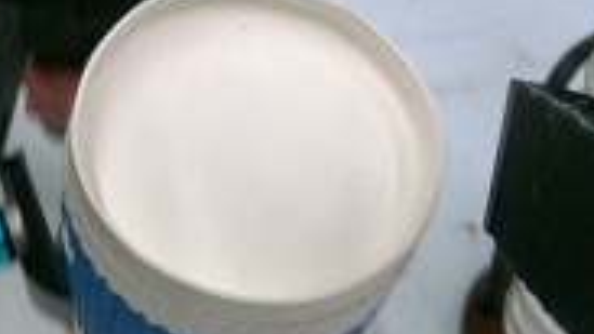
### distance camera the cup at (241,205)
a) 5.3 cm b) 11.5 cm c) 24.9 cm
b

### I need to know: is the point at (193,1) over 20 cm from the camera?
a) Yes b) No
b

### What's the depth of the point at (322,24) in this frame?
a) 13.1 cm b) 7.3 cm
a

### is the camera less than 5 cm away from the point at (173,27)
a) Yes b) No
b

